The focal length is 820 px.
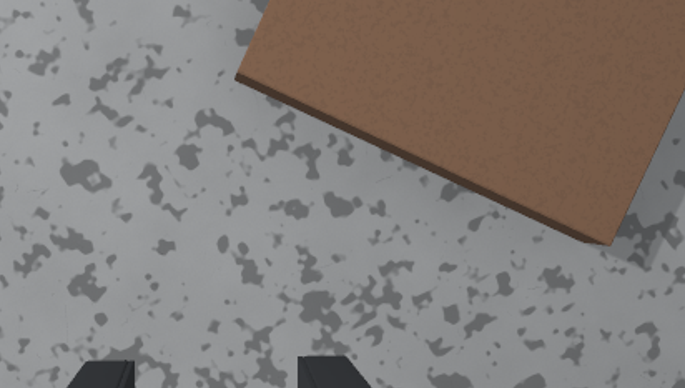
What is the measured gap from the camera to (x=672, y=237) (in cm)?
39.8

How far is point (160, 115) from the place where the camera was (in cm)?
35.6

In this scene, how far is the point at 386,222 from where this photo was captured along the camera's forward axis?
14.74 inches

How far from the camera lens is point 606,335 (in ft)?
1.289

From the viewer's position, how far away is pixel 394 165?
37.5 cm

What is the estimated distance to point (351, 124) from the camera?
0.344m

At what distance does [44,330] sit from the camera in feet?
1.140

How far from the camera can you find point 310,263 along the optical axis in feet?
1.209

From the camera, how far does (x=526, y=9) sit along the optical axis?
356 mm
